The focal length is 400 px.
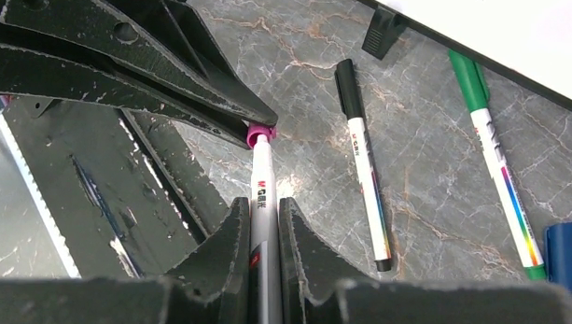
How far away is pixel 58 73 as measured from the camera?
152 millimetres

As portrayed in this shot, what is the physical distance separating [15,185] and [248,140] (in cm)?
33.1

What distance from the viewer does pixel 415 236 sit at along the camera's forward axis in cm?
25.6

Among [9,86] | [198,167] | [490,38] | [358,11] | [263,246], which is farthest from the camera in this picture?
[198,167]

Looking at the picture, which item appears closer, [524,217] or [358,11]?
[524,217]

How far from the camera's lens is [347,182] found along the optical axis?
0.905 feet

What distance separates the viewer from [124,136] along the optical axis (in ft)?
1.158

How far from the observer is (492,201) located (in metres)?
0.243

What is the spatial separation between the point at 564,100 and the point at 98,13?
0.747 ft

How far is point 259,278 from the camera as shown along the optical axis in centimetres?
10.6

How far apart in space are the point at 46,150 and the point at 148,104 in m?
0.271

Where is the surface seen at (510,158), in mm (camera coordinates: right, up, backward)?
(133, 2, -242)

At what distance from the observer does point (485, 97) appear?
9.64 inches

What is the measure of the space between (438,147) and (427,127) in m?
0.014

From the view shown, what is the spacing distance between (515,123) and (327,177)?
120mm

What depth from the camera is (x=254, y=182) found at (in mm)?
158

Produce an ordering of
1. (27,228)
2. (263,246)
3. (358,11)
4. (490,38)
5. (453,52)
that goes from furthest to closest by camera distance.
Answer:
(27,228) > (358,11) > (453,52) > (490,38) > (263,246)

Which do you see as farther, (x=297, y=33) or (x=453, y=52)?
(x=297, y=33)

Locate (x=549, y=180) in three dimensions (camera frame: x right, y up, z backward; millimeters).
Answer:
(150, -11, -234)

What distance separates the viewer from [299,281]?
0.076 m

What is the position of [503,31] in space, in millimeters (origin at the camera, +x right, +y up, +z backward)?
(116, 70, -217)

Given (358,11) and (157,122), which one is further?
(157,122)

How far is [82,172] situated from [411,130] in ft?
0.941
